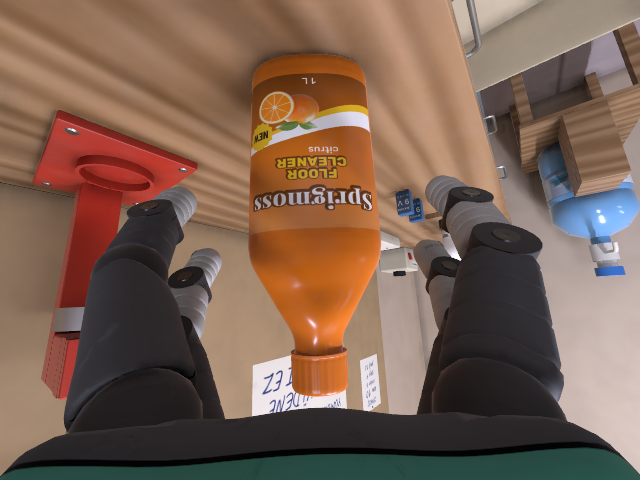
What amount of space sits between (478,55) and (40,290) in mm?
937

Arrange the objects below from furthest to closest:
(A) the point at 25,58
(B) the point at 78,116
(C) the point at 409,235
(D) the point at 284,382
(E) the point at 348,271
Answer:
(C) the point at 409,235 → (D) the point at 284,382 → (B) the point at 78,116 → (A) the point at 25,58 → (E) the point at 348,271

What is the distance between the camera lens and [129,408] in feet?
0.127

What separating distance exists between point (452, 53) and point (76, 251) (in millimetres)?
497

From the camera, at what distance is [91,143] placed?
0.289 metres

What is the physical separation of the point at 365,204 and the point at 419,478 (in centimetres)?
16.4

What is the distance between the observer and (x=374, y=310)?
4.030 feet

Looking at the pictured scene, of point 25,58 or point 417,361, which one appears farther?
point 417,361

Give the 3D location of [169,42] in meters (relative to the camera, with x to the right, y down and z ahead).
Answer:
(-0.113, -0.149, 0.194)

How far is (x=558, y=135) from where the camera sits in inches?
43.80

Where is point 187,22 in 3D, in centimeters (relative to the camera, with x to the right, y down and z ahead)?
(-9.3, -15.3, 18.1)

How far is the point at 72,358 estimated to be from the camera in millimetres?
270

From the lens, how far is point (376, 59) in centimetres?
21.5

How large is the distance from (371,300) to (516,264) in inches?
47.58

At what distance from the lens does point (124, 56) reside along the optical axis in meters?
0.204

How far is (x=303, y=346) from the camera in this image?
17.0 centimetres

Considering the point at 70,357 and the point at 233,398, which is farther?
the point at 233,398

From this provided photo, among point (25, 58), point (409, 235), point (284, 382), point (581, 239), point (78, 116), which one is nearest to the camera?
point (25, 58)

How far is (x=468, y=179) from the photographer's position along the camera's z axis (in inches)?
17.62

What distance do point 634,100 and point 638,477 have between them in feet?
4.961

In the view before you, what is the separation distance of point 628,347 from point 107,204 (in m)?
1.935

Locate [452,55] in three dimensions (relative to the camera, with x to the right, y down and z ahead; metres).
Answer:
(0.110, -0.153, 0.214)

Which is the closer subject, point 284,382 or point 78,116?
point 78,116
